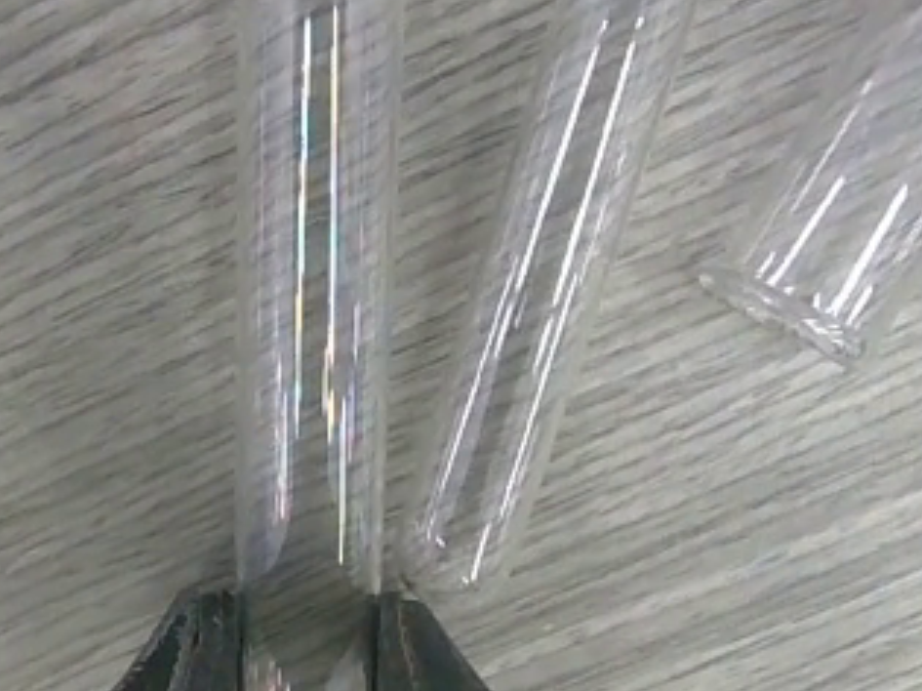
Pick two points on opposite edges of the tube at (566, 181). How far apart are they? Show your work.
True size ≈ 1.4 cm
Endpoints: (516, 167), (631, 200)
Size in pixels = √((631 - 516)² + (200 - 167)²) = 120 px
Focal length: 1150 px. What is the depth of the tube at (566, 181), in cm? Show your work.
Distance = focal length · true size / size in pixels = 1150 · 1.4 / 120 = 13.4 cm
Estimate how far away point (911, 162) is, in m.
0.136
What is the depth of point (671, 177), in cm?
13.6
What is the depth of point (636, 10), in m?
0.132
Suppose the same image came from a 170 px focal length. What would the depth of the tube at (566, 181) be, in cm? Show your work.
Distance = focal length · true size / size in pixels = 170 · 1.4 / 120 = 2.0 cm
